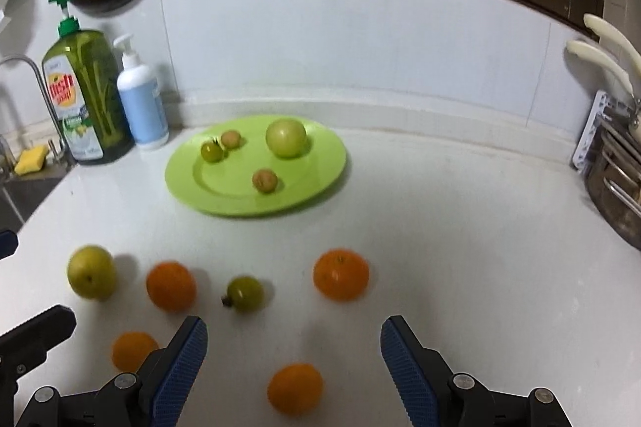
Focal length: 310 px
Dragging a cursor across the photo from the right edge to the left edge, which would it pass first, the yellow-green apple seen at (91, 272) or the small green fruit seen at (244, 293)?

the small green fruit

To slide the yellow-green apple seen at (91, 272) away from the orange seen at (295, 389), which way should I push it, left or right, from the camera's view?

left

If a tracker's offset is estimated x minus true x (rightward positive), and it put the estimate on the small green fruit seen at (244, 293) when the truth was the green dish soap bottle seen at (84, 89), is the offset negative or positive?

positive

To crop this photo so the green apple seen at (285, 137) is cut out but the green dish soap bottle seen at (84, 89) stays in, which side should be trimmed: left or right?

right

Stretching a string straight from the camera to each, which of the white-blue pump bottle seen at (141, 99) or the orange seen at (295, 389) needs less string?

the orange

